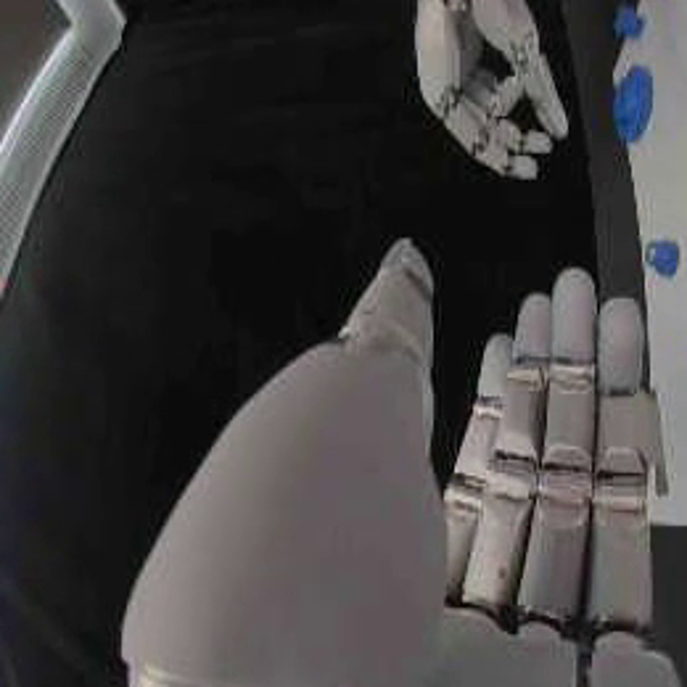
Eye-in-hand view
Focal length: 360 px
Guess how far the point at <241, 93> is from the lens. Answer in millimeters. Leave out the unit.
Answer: 1058
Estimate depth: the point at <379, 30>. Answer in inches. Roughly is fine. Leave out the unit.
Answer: 42
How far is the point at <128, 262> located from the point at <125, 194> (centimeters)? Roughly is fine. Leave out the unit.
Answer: 24
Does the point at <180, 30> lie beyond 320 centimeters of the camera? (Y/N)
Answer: N
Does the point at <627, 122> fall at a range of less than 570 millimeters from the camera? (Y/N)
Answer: Y
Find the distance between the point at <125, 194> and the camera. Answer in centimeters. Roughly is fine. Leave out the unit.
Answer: 102
